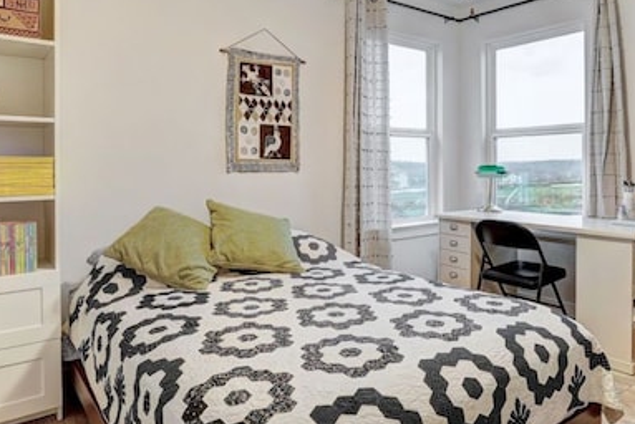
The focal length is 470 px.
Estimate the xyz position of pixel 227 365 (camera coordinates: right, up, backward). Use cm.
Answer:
(-25, -43, -143)

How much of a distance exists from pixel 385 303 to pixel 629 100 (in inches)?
96.7

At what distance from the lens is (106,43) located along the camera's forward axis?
2.60 m

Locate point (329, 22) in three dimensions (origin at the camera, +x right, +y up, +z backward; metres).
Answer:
(0.10, 1.39, -3.35)

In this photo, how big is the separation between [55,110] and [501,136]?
3261 mm

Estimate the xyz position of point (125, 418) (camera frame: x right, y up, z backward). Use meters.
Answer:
(-0.57, -0.62, -1.56)

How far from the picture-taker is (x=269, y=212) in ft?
10.5

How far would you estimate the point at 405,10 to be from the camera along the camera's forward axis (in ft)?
12.3

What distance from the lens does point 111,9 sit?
8.53 feet

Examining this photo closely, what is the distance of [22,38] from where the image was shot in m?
2.15

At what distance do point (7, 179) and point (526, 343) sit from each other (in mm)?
2192

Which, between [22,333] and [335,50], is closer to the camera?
[22,333]

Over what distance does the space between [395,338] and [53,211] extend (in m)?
1.65

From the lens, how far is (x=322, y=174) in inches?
134

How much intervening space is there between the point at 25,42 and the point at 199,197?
3.87ft

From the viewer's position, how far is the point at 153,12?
2.71 metres

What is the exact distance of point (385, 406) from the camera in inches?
48.3

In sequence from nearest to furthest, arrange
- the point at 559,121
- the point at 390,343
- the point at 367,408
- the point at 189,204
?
the point at 367,408
the point at 390,343
the point at 189,204
the point at 559,121

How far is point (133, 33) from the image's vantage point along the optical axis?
2.67 metres

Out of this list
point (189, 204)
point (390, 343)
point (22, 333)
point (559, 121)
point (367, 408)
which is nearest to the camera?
point (367, 408)

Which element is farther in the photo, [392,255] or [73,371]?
[392,255]

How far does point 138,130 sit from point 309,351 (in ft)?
5.91
